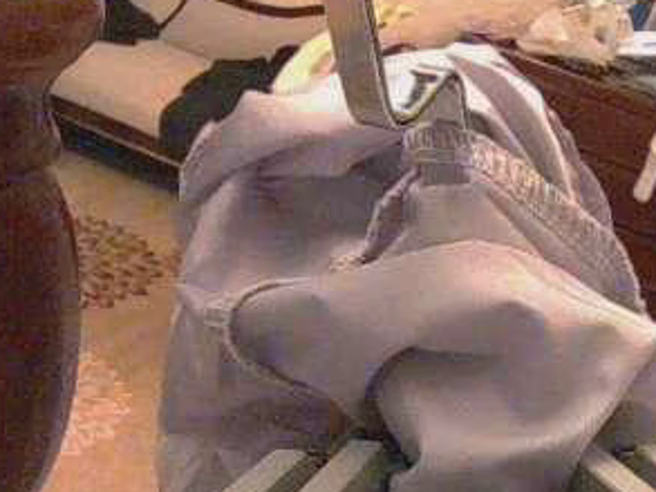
Q: How far into the scene is point x=565, y=19, counting from the camera in centimeters? No need to be exact.
A: around 269 centimetres
Q: How far into the scene is point x=209, y=101, counting from the camera in centimeters? No need to be exact.
A: around 298 centimetres
Q: How far into the scene is point x=14, y=265, counting from the camera in centimeters? No need to be exact.
A: around 24 centimetres
Q: How far into the scene is point x=25, y=57, counting from the camera in centimeters? No need to be exact.
A: around 22 centimetres
Q: How far into the scene is point x=97, y=298, counting from the camera in centimeters? No need to be exact.
A: around 252 centimetres
Q: How far into the scene is point x=52, y=439, counting from the camera in centimeters? No need to be exact.
A: around 28 centimetres
Q: Report the point-to-point distance between point x=52, y=439 and point x=209, y=101. In centimeters, please. No need to be exact.
A: around 277 centimetres
Q: How far off is point x=540, y=16 from whoever took this picture in centimeters? No need to be exact.
A: around 271 centimetres
